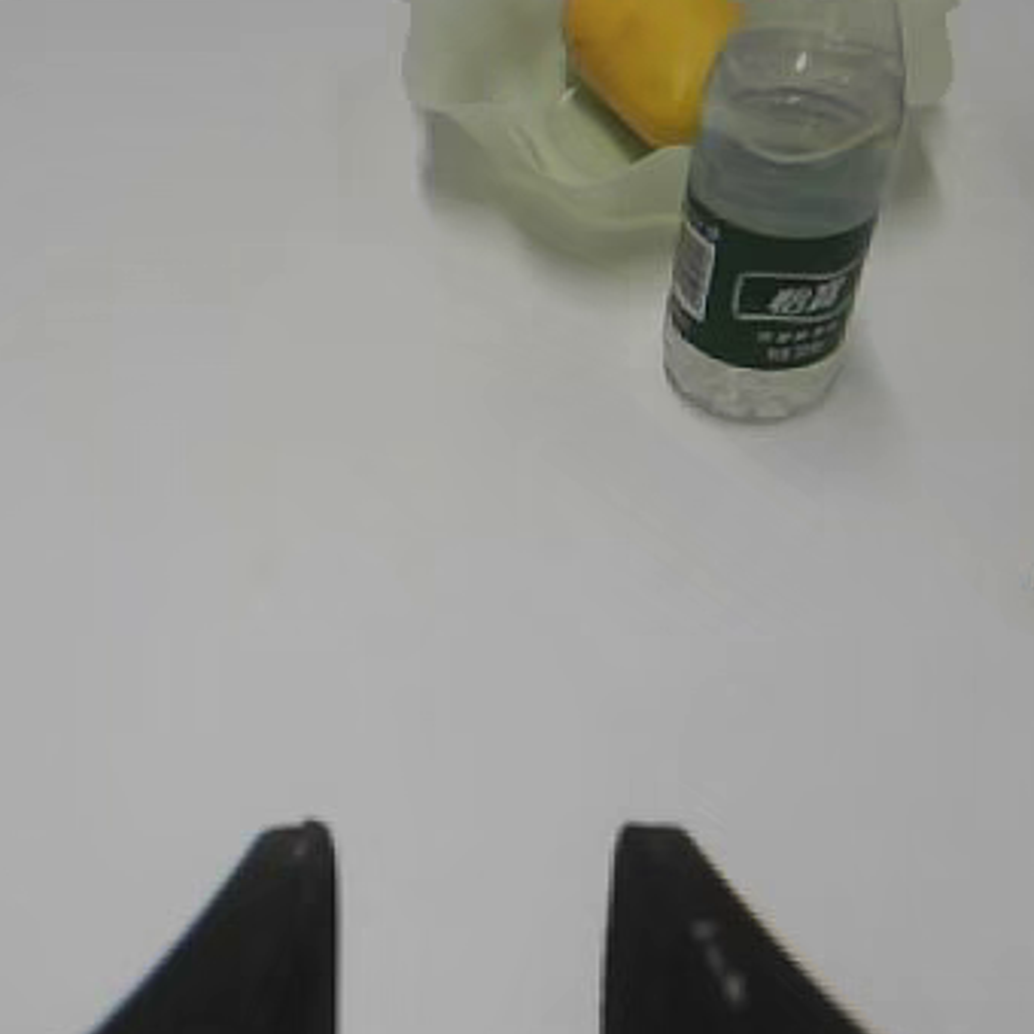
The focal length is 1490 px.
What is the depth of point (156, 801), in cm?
39.9
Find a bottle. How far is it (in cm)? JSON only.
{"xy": [810, 83], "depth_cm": 41.1}
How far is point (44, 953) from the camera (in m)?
0.371
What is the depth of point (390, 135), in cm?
60.3
